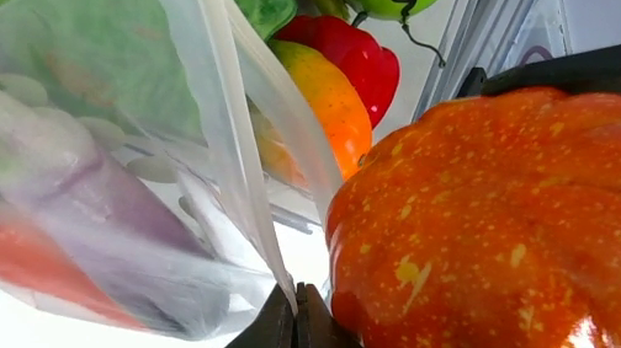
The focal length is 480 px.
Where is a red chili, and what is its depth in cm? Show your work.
Location: (370, 65)
Endpoints: (303, 16), (392, 98)
Size in pixels = sqrt((392 - 303)^2 + (98 - 16)^2) = 121 px
Real size ≈ 7.2 cm
Depth = focal length * real size / size in pixels = 480 * 7.2 / 121 = 28.6 cm
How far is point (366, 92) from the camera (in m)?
0.28
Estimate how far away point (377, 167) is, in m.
0.11
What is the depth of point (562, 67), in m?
0.11
